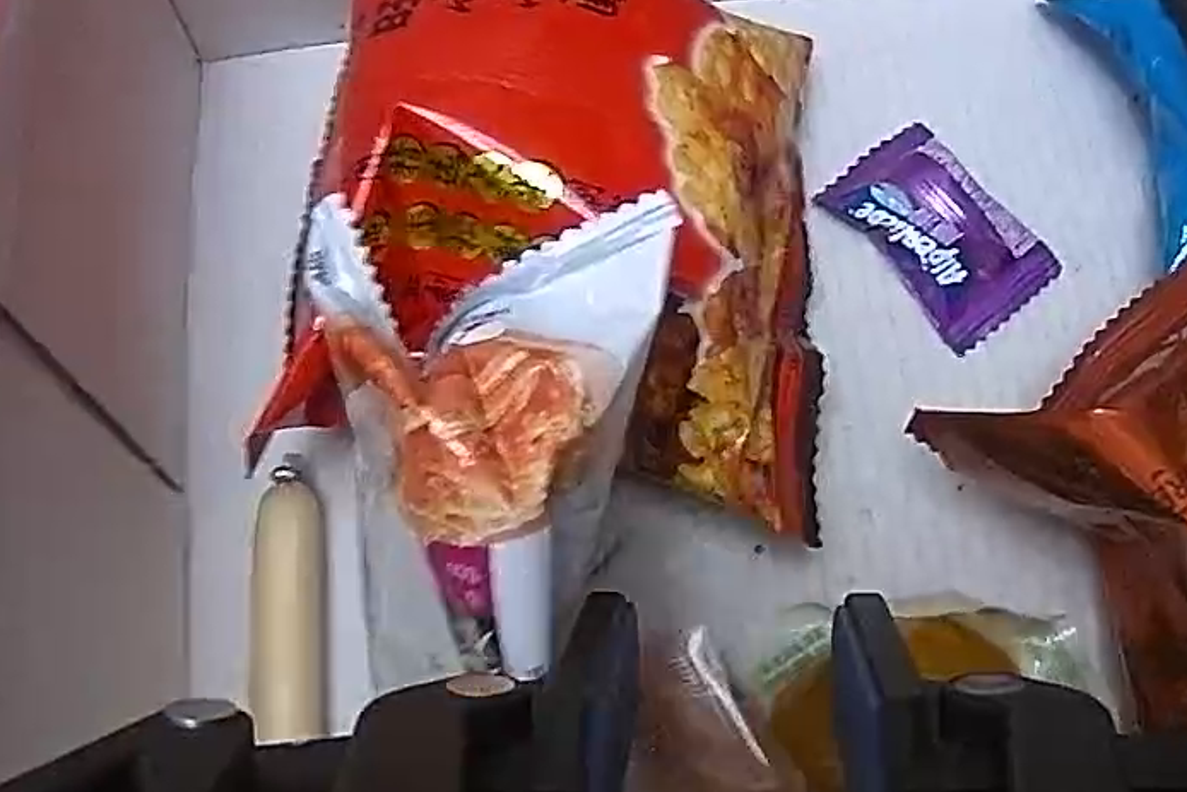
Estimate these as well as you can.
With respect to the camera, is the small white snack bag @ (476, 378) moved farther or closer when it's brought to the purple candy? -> farther
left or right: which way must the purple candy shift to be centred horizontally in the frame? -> left
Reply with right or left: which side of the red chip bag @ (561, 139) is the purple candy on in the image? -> right
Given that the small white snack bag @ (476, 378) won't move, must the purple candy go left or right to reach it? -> left
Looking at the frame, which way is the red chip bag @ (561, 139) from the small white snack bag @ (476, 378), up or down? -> up
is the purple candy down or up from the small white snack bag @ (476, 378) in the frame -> up
